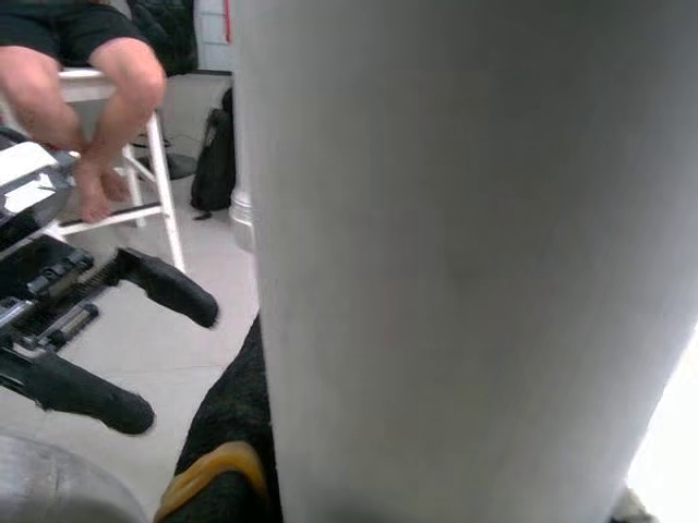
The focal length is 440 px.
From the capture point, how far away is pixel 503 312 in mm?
52

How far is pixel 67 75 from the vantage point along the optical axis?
1003 mm

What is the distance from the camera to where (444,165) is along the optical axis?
0.162 feet

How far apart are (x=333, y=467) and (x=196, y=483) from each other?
0.019m

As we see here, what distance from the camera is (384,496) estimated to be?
6.4 cm

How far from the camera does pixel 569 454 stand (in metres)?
0.058

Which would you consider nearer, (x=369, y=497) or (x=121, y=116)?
(x=369, y=497)

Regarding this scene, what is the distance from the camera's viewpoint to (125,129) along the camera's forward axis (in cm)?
107.8

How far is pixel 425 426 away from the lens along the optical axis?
5.8cm

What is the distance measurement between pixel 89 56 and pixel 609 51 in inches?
49.13

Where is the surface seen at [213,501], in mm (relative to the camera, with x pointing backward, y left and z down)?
(-61, 19, 35)

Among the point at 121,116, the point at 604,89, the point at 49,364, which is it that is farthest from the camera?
the point at 121,116

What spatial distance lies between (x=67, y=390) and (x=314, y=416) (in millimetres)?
207

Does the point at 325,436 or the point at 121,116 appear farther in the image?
the point at 121,116

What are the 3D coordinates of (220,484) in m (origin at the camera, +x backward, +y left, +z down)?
(-0.062, 0.018, 0.033)

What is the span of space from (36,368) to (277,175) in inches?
8.31

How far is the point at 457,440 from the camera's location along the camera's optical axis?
5.8 cm

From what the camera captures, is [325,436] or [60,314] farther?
[60,314]

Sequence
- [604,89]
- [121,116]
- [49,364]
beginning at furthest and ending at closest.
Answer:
[121,116], [49,364], [604,89]

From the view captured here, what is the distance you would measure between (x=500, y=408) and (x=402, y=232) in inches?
1.00

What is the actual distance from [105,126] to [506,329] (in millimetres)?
1221

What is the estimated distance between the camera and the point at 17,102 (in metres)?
0.897

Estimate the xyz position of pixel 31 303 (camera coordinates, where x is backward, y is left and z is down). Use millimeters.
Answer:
(-216, 156, 24)
